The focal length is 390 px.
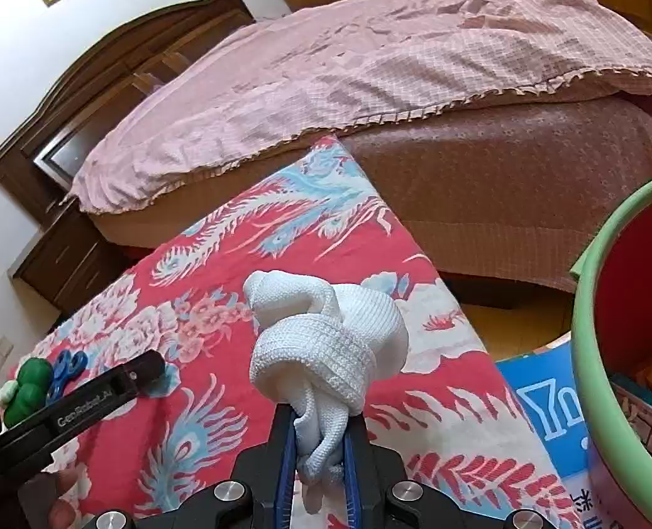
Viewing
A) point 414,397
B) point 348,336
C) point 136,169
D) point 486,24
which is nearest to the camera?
point 348,336

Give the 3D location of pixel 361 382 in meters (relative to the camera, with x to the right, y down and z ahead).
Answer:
(0.010, 0.033, 0.106)

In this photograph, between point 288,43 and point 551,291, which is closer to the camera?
point 551,291

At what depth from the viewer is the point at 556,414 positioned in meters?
0.341

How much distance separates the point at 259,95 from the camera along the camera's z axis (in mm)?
871

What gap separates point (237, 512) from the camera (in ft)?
0.217

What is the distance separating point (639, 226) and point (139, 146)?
1.441 meters

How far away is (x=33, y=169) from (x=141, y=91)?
0.730 meters

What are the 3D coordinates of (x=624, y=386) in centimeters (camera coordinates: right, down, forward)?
(28.1, 10.3, 27.1)

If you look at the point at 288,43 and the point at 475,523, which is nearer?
the point at 475,523

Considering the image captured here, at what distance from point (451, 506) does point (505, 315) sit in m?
0.768

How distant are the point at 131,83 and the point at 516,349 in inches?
86.73

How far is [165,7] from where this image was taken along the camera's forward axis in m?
1.934

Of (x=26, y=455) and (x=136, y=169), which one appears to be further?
(x=136, y=169)

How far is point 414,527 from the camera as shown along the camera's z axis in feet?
0.211

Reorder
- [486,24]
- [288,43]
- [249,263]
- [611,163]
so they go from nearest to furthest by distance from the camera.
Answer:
[249,263], [611,163], [486,24], [288,43]

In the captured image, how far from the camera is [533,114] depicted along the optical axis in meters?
0.446

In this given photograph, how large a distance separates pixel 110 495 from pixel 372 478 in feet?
0.704

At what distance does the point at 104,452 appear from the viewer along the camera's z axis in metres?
0.222

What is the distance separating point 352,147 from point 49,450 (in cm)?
60.1

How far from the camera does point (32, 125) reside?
4.782 feet

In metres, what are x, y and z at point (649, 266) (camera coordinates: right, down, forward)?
(0.238, -0.008, 0.213)

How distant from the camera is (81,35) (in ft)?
5.282
